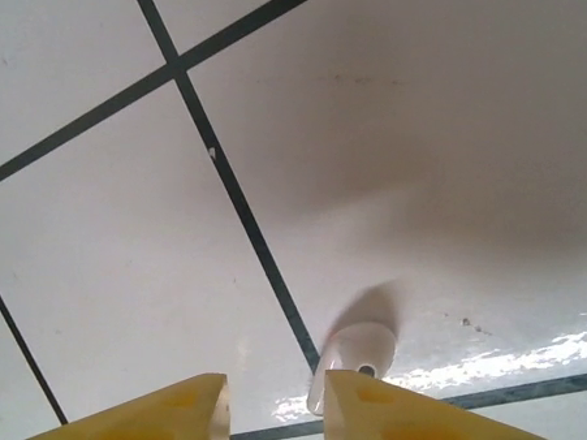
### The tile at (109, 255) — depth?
0.145 m.

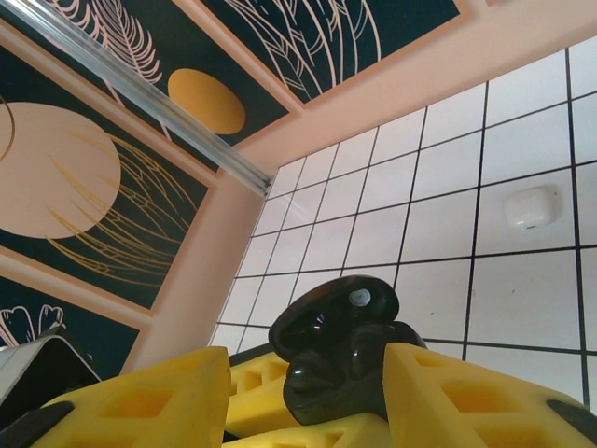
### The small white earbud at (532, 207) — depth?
0.389 m.

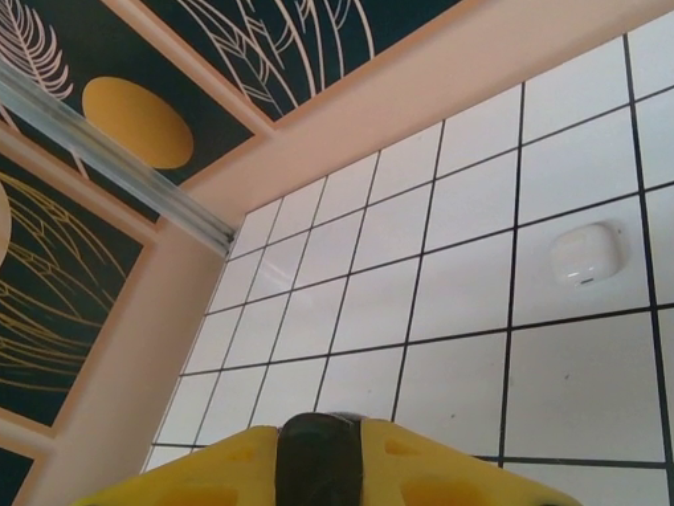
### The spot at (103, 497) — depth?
0.064 m.

